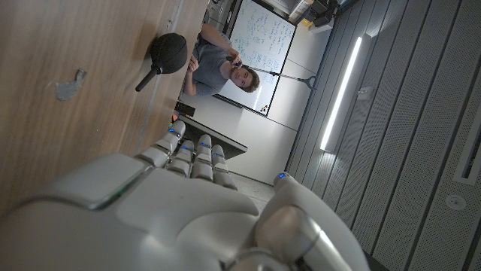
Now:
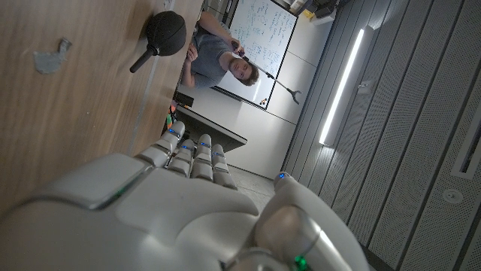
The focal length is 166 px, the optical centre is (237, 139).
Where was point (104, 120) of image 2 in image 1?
[111, 135]
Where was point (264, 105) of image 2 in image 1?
[264, 111]
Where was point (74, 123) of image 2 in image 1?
[85, 140]
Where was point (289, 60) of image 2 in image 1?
[289, 67]
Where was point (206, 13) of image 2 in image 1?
[207, 25]
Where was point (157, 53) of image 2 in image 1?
[160, 72]
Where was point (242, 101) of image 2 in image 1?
[243, 108]
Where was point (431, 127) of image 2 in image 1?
[430, 133]
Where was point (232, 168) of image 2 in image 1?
[234, 174]
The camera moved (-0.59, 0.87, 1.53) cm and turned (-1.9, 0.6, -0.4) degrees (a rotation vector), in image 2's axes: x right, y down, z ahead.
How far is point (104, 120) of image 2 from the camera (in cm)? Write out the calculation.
In image 1: (111, 135)
Lens distortion: small
Without the rotation = (111, 135) rotated by (1.9, -0.6, 0.4) degrees = (108, 129)
Disparity in y = 129 - 120 = 9 px, too small to triangulate
Depth by eye ≈ 22.0 cm
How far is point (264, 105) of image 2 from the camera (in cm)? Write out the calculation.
In image 1: (264, 111)
Lens distortion: small
Without the rotation = (264, 111) rotated by (1.9, -0.6, 0.4) degrees = (263, 106)
Disparity in x = 263 - 264 = -1 px, too small to triangulate
Depth by eye ≈ 219.9 cm
